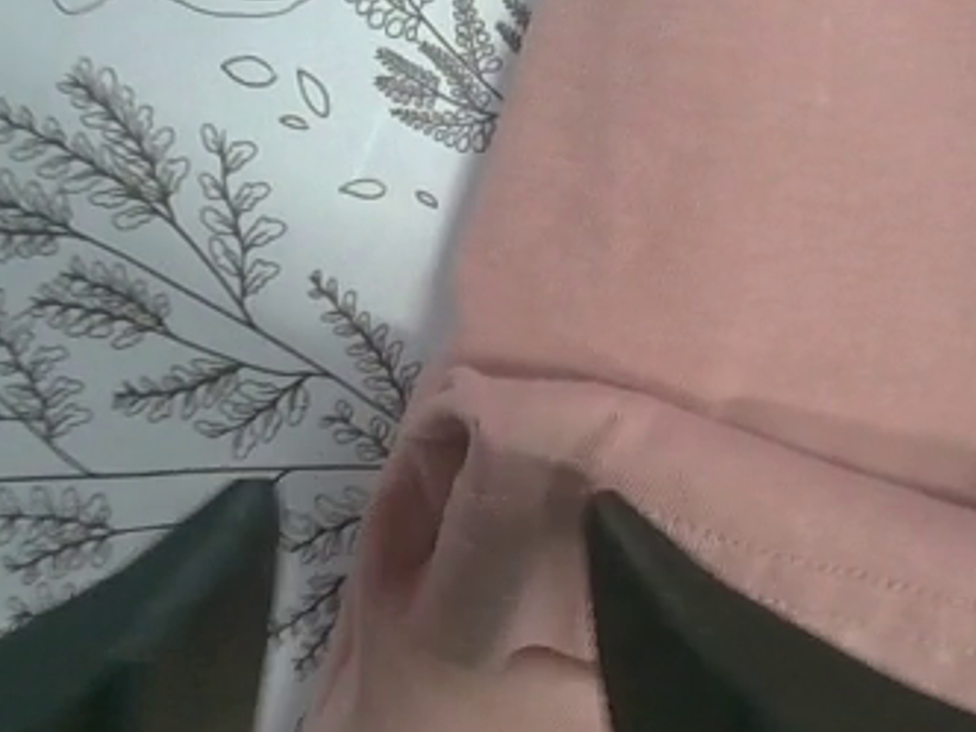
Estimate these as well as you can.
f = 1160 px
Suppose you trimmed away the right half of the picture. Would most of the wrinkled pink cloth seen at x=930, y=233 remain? no
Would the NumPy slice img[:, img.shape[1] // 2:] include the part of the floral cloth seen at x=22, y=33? no
